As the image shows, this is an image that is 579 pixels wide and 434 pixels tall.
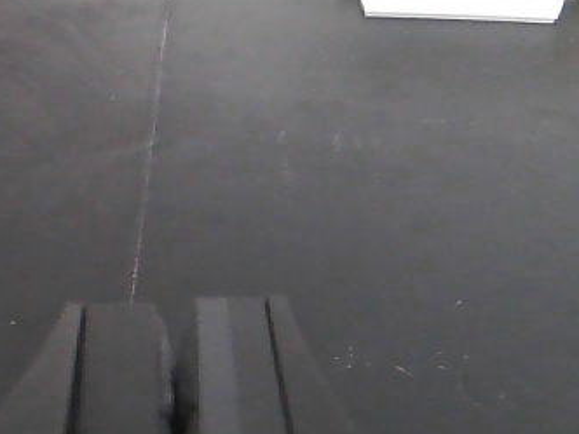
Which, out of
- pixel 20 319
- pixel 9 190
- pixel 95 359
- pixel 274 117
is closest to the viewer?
pixel 95 359

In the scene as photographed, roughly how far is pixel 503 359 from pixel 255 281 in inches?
3.87

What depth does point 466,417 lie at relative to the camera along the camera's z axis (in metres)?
0.32

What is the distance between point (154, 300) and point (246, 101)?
0.17 m

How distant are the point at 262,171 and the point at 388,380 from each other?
0.14m

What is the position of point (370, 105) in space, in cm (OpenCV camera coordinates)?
(4.6, -6.4, 49.6)

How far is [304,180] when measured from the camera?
1.400 ft

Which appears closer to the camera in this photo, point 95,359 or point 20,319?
point 95,359

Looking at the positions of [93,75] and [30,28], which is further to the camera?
[30,28]

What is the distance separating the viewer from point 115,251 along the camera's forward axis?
1.203ft

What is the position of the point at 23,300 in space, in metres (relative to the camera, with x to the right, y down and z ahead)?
(-0.106, 0.034, 0.336)

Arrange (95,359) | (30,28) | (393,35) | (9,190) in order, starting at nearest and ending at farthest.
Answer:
(95,359) → (9,190) → (30,28) → (393,35)

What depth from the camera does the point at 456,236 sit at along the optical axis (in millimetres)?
404

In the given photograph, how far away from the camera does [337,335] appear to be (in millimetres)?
343

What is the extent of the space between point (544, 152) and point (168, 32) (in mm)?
240

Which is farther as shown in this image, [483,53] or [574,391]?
[483,53]

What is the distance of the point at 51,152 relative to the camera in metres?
0.42

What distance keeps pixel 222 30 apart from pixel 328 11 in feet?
0.28

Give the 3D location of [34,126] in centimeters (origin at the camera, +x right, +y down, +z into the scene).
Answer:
(-13.5, -4.8, 44.0)

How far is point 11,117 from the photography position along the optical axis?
44.6 cm

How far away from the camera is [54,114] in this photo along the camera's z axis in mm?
452

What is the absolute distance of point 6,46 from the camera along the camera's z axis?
51.3cm
